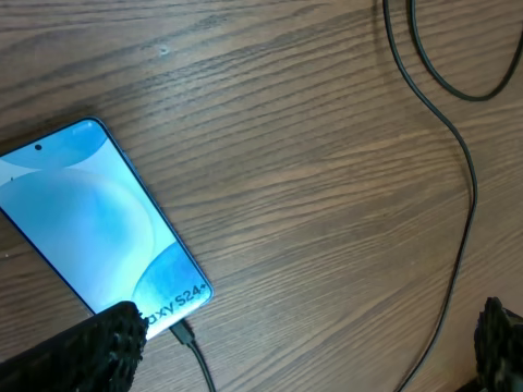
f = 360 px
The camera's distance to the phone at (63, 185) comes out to 219 mm.
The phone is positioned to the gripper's left.
